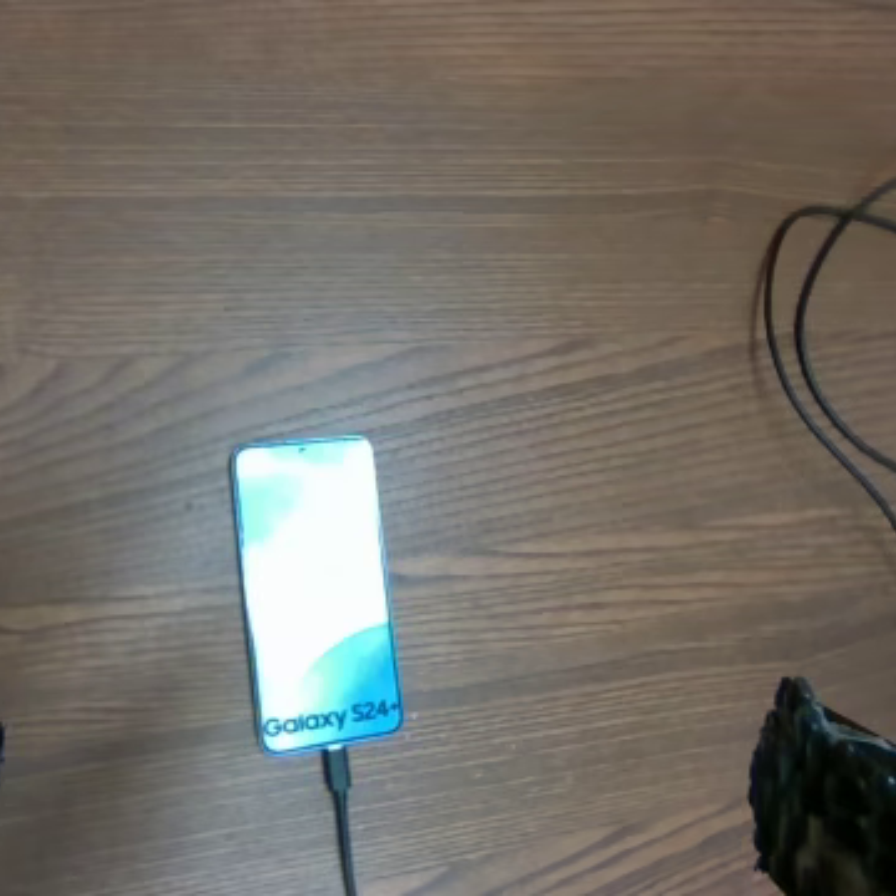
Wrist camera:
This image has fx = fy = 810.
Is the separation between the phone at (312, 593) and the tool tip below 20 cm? No.
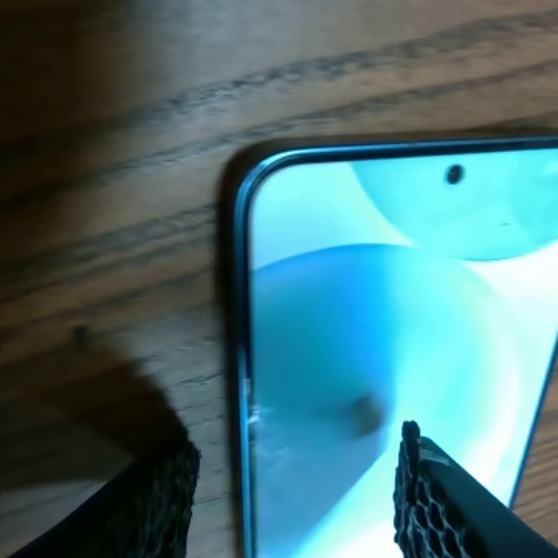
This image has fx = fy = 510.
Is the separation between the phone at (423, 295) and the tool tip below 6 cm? Yes.
